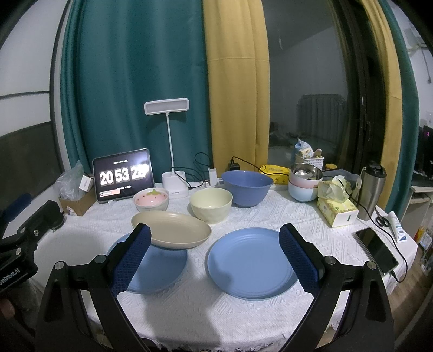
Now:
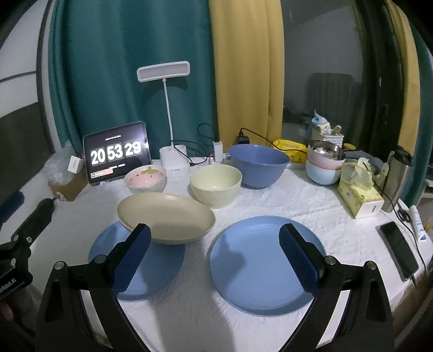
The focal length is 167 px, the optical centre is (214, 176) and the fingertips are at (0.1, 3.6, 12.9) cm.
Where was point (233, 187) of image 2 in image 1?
[225, 205]
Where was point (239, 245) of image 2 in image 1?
[233, 250]
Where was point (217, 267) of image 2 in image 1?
[214, 266]
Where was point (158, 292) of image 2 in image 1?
[165, 288]
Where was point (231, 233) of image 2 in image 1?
[225, 241]
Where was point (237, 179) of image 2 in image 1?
[229, 199]
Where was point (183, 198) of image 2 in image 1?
[183, 215]
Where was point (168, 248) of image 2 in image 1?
[172, 254]
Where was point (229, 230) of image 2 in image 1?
[223, 239]
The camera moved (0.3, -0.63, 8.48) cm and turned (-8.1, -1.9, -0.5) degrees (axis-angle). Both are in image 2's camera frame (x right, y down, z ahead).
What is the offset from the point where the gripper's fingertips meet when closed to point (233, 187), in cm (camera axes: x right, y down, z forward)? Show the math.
Same point in image 1: (225, 205)
Lens distortion: small
Without the rotation = (225, 205) rotated by (8.1, 1.9, 0.5) degrees = (230, 181)
Shift in y = 181 - 187 = -6 px, too small to triangulate
Estimated depth ≈ 33.6 cm
Right of the camera = (x - centre x) * depth / focal length = (233 - 214) * 33.6 / 167 = 3.8 cm
Down from the camera = (y - centre y) * depth / focal length = (187 - 176) * 33.6 / 167 = 2.2 cm
From the fingertips = (right, down, depth) - fingertips = (3.8, 2.2, 33.6) - (0.1, 3.6, 12.9) = (3.7, -1.4, 20.7) cm
Is that point where the fingertips would close? no
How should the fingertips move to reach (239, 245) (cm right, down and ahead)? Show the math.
Same point in image 1: (233, 250)
Lens distortion: too large to triangulate
Estimated depth ≈ 27.1 cm
Right of the camera ≈ 4.3 cm
Down from the camera ≈ 11.9 cm
From the fingertips = (right, down, depth) - fingertips = (4.3, 11.9, 27.1) - (0.1, 3.6, 12.9) = (4.2, 8.3, 14.2) cm
Is that point where the fingertips would close? no
